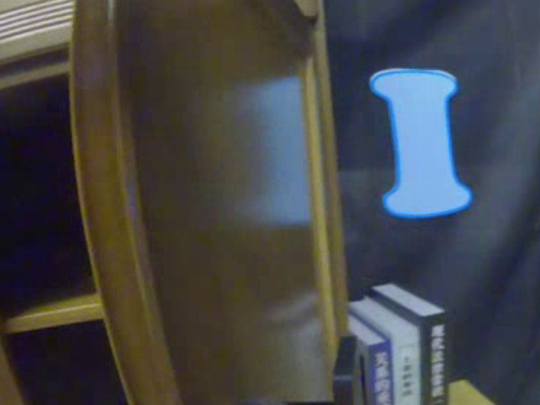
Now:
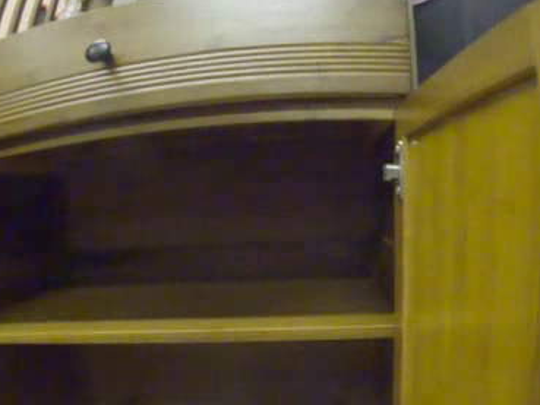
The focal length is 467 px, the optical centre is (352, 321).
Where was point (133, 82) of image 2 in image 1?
[0, 33]
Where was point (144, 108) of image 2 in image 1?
[12, 58]
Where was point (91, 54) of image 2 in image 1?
out of view
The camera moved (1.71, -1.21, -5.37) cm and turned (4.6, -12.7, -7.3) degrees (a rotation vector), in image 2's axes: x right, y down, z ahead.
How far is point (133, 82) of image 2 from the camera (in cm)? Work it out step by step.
Match in image 1: (0, 33)
Lens distortion: too large to triangulate
Depth ≈ 31.4 cm
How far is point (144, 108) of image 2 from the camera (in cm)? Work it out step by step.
Match in image 1: (12, 58)
Lens distortion: too large to triangulate
Depth ≈ 32.0 cm
